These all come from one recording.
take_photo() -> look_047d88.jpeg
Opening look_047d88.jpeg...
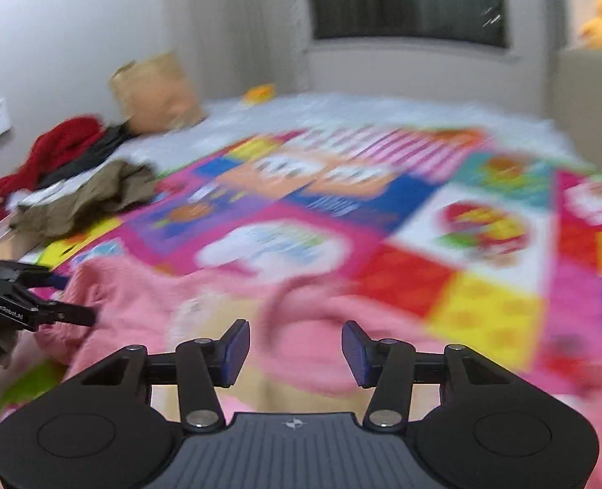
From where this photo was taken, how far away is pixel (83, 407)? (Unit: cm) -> 4.8 cm.
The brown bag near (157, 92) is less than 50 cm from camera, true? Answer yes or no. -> No.
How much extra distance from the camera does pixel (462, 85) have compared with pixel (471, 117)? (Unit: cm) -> 77.0 cm.
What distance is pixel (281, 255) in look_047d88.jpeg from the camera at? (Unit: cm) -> 32.0 cm.
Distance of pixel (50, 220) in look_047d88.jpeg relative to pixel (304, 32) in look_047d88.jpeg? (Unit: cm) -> 200.4 cm.
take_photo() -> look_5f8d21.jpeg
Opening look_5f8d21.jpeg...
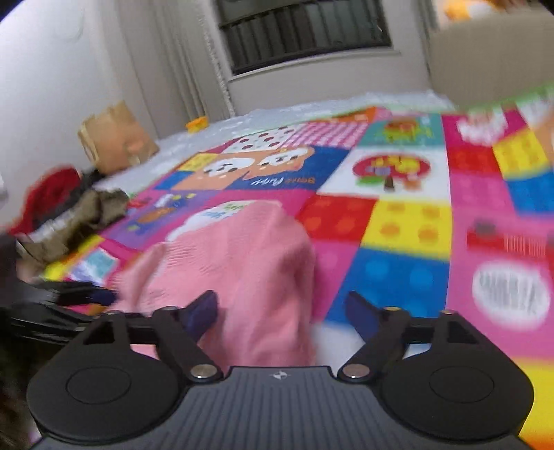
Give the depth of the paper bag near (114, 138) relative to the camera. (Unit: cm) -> 88.4 cm.
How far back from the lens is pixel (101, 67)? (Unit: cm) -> 119.7 cm.
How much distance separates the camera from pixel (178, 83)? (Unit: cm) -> 186.1 cm.
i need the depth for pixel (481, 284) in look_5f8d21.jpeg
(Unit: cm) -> 17.0 cm.
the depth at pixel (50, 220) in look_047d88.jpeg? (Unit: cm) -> 47.6 cm.
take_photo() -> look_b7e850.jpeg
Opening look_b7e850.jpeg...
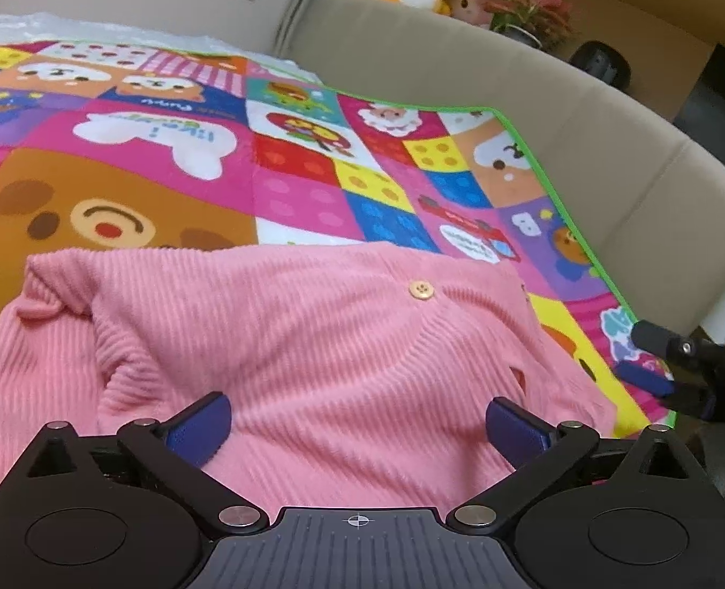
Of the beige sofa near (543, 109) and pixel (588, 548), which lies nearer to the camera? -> Pixel (588, 548).
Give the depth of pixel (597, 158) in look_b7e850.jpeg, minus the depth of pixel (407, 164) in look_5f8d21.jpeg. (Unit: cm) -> 16.0 cm.
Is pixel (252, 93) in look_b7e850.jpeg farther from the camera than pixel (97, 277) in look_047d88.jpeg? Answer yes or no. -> Yes.
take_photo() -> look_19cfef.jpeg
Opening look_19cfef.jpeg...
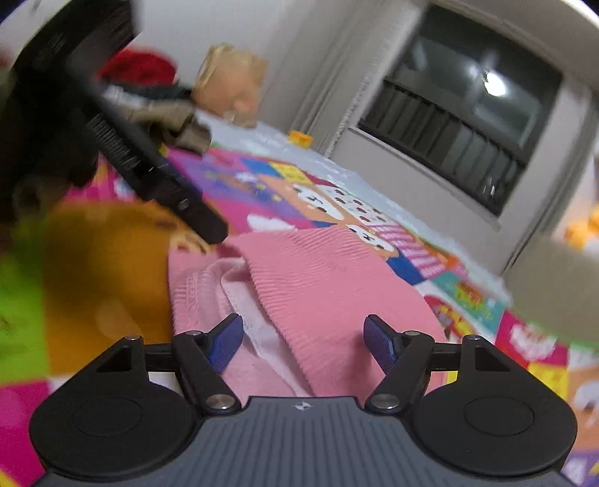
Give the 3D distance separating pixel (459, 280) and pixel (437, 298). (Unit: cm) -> 19.9 cm.
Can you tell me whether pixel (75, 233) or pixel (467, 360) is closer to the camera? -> Pixel (467, 360).
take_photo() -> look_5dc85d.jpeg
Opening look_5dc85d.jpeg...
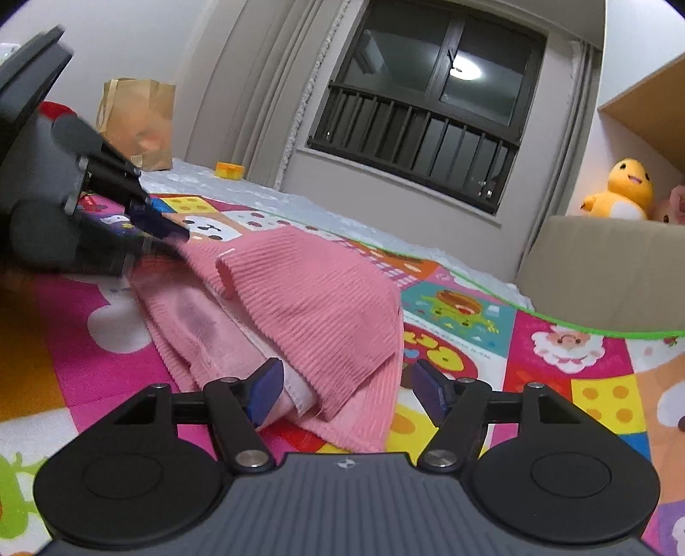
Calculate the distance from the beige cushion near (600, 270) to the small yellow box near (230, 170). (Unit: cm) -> 122.1 cm.
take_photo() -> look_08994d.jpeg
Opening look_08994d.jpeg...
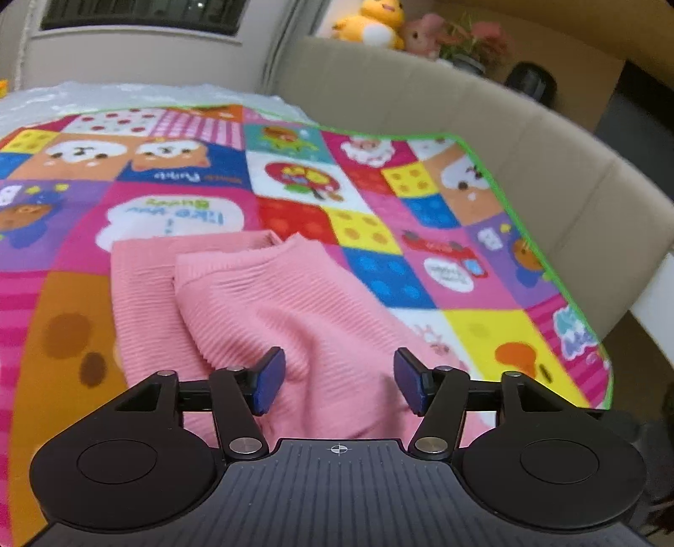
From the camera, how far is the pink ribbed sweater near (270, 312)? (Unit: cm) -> 17.9 cm.
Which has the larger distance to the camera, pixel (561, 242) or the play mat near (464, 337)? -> Pixel (561, 242).
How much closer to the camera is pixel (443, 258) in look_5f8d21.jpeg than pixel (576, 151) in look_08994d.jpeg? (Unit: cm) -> 21.1 cm.
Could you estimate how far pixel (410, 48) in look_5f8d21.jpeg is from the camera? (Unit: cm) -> 133.7 cm.
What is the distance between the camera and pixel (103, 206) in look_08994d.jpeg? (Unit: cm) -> 25.2 cm.
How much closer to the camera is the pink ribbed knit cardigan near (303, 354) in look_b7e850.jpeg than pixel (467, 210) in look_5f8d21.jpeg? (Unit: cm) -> 9.3 cm.
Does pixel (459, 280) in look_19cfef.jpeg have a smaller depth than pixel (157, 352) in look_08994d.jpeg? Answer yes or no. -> No.
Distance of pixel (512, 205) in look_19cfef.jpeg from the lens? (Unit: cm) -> 156.8 cm.
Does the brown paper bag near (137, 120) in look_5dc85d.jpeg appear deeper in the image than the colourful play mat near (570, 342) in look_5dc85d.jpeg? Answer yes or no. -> Yes.
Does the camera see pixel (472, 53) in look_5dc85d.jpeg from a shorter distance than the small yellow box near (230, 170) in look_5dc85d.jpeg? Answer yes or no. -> No.
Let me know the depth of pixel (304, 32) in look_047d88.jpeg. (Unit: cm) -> 179.1 cm.
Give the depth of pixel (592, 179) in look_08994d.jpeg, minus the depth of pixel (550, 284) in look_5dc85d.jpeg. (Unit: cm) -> -34.0 cm.
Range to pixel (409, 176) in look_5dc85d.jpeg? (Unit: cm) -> 193.9 cm.
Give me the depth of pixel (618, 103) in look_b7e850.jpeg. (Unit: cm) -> 49.4 cm.
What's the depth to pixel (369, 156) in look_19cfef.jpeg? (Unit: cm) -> 204.6 cm.
